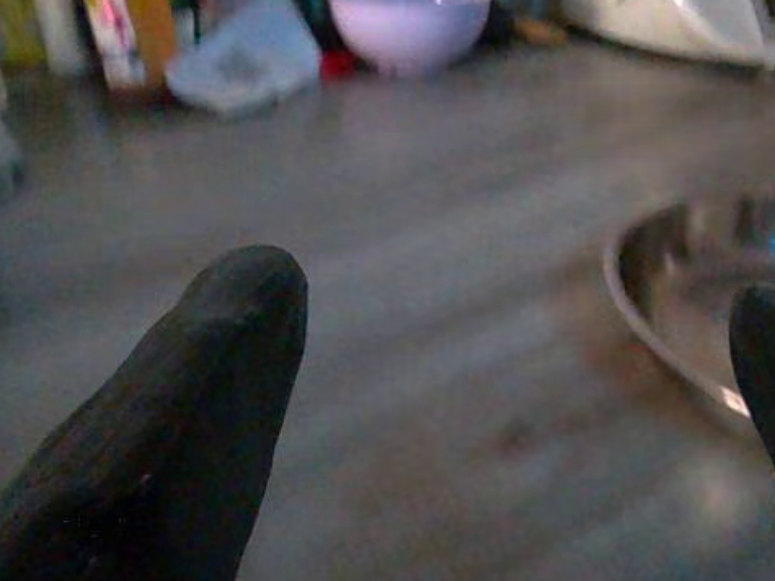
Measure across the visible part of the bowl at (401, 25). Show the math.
Real size: about 12.1 cm
Opposite edges: (335, 25), (483, 25)
Apparent size = 483 - 335 = 148 px
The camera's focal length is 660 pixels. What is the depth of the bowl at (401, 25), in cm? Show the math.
Depth = focal length * real size / apparent size = 660 * 12.1 / 148 = 54.0 cm
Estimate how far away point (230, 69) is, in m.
0.49
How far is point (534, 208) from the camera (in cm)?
34.4
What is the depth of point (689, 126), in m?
0.47
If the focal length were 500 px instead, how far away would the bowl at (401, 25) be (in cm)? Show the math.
Depth = focal length * real size / apparent size = 500 * 12.1 / 148 = 40.9 cm
